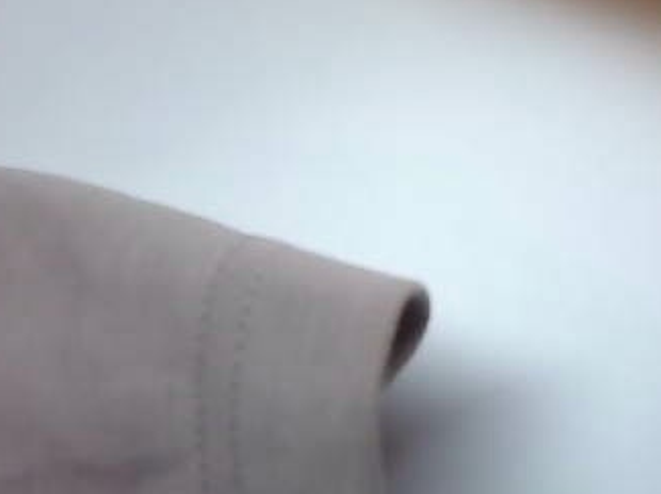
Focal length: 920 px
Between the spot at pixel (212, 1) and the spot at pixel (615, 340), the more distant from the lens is the spot at pixel (212, 1).
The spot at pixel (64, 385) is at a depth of 14.2 centimetres.
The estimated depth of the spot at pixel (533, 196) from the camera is 12.9 centimetres.
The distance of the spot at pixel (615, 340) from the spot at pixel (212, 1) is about 9.4 centimetres.
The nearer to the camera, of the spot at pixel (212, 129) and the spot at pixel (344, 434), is the spot at pixel (344, 434).
